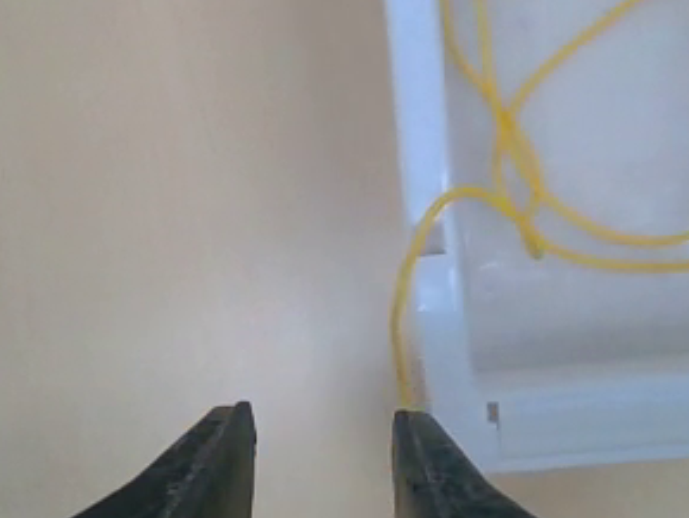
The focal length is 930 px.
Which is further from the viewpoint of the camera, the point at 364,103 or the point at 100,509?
the point at 364,103

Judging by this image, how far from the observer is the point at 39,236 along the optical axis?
0.28 m

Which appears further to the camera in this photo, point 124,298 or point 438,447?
point 124,298

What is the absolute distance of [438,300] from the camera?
0.19 meters

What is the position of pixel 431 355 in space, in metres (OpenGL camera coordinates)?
(0.019, -0.021, -0.198)

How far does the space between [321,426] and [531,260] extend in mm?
77

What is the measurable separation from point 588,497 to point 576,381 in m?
0.06

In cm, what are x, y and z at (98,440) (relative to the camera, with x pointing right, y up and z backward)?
(-7.4, -5.5, -27.9)

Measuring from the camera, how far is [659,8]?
26.5 centimetres

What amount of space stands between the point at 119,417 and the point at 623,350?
14.9 cm

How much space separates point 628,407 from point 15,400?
0.18m

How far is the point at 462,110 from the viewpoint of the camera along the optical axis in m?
0.27

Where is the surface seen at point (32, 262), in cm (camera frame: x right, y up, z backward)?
(-9.5, -0.1, -28.5)

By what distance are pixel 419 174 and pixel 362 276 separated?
0.270 ft

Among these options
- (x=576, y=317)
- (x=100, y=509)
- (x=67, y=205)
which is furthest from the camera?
(x=67, y=205)

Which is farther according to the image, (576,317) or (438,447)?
(576,317)

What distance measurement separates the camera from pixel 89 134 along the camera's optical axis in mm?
285

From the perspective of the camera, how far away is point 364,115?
27.5cm

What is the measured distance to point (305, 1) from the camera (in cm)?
28.0

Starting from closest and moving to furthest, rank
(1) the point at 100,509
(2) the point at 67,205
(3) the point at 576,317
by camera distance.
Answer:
(1) the point at 100,509 < (3) the point at 576,317 < (2) the point at 67,205

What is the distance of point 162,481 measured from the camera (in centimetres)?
10.7

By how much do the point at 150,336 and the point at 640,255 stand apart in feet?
0.47

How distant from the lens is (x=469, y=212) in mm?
268
